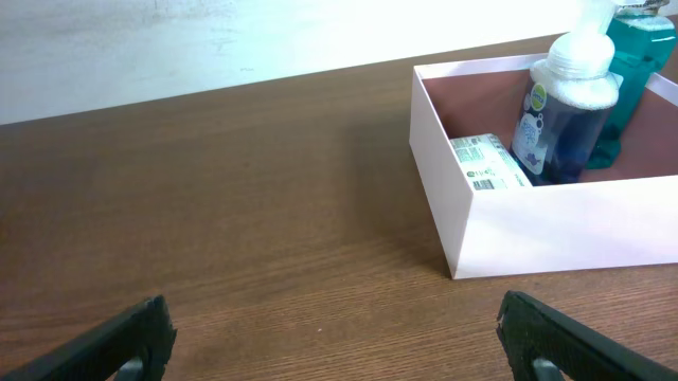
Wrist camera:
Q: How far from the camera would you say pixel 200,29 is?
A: 0.531 m
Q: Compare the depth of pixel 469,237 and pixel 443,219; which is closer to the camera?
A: pixel 469,237
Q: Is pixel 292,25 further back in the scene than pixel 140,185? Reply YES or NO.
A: YES
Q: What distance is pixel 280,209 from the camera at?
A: 0.343 m
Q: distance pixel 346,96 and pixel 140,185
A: 0.299 m
